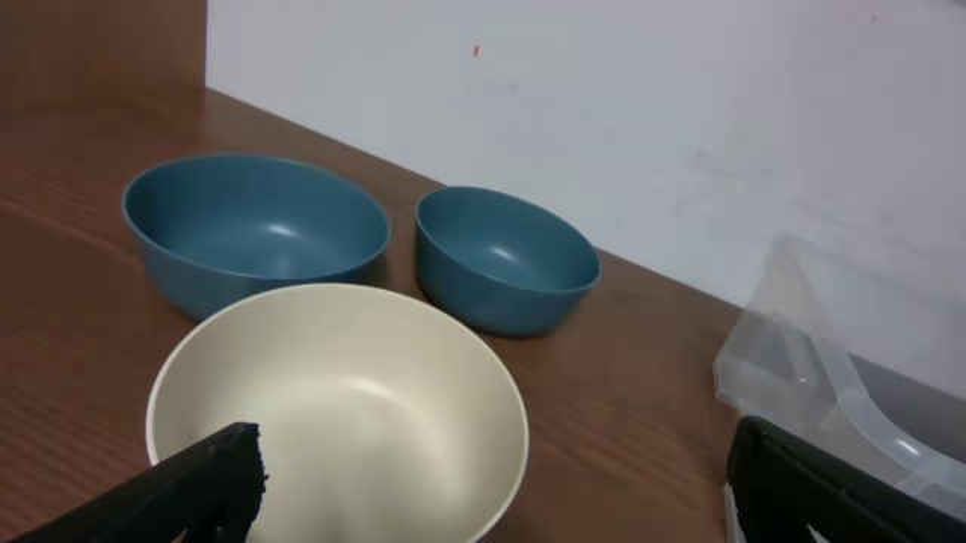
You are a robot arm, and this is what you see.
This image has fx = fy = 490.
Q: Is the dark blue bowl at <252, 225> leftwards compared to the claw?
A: Yes
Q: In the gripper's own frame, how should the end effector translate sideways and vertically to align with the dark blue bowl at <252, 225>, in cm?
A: 19.3 cm left; 7.0 cm down
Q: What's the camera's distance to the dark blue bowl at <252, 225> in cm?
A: 40.2 cm
